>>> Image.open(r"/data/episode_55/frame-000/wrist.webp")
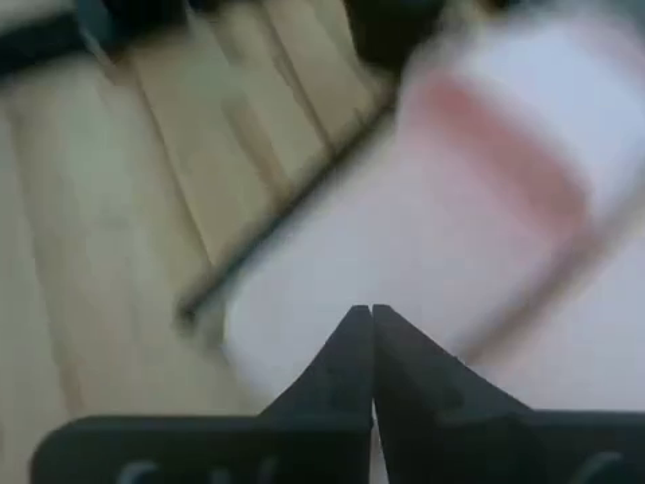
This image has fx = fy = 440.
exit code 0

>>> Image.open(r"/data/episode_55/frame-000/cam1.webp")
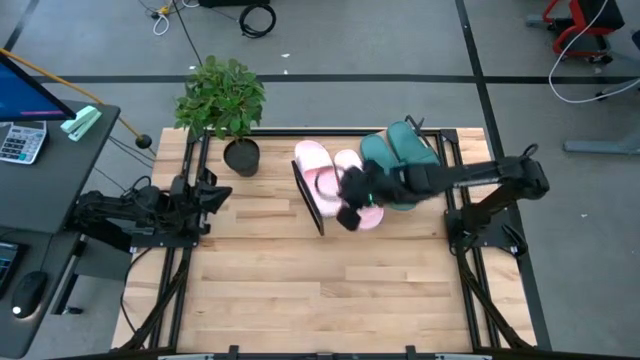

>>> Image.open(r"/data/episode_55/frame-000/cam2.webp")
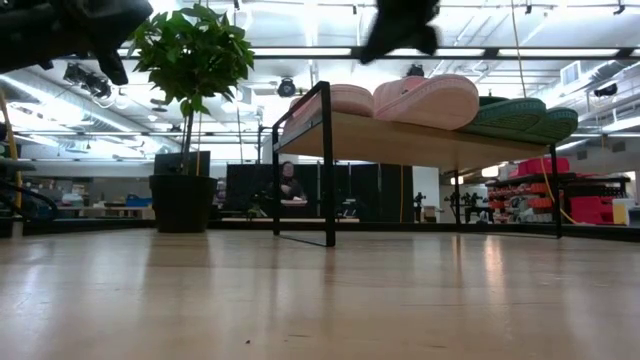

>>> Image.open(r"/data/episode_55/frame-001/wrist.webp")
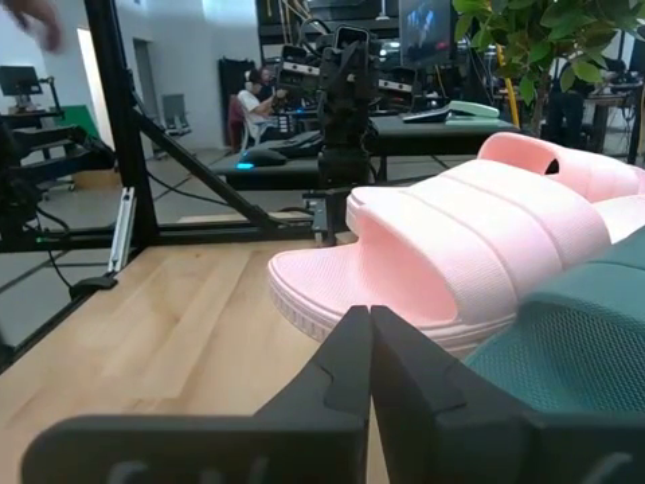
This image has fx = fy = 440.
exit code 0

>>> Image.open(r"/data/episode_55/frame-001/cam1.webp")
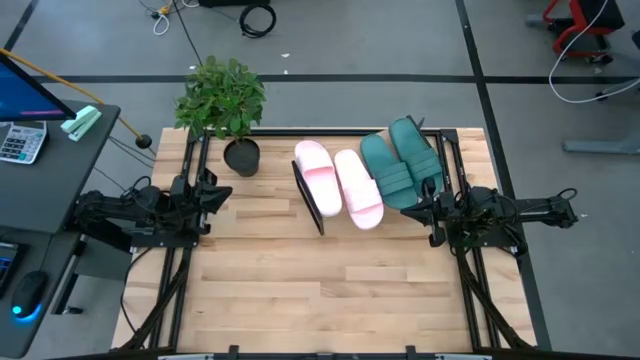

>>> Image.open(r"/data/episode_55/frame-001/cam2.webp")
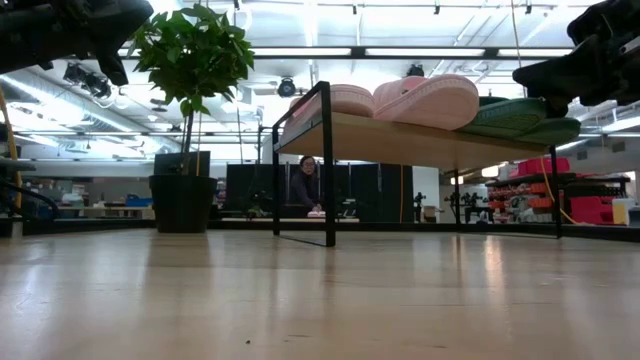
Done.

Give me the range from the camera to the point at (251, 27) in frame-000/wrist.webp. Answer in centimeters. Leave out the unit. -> 46.6
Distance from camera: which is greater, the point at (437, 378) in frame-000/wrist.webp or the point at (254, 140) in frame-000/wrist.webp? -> point at (254, 140) in frame-000/wrist.webp
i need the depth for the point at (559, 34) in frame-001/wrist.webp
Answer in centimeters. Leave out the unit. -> 44.3
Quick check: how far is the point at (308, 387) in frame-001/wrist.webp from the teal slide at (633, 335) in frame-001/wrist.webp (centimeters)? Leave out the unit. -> 8.9
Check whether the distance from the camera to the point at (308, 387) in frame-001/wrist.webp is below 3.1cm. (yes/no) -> no
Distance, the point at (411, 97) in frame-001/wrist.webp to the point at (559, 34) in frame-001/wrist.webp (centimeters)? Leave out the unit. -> 18.5
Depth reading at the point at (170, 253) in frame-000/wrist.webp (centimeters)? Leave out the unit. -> 36.5
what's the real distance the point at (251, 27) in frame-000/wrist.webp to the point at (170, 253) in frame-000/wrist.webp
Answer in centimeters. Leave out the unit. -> 26.4
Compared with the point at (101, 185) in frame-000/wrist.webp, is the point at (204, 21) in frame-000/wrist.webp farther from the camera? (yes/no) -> yes
